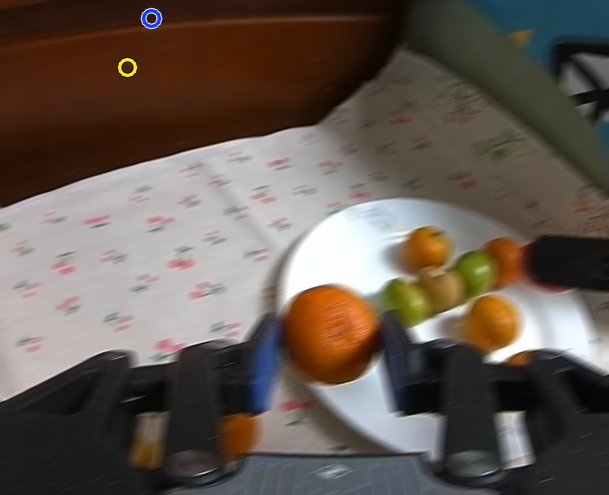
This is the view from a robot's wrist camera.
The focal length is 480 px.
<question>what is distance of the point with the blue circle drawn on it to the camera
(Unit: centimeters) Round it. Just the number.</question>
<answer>31</answer>
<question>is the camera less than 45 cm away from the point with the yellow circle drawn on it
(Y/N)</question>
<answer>Y.</answer>
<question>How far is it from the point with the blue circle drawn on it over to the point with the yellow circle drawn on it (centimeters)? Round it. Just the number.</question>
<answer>4</answer>
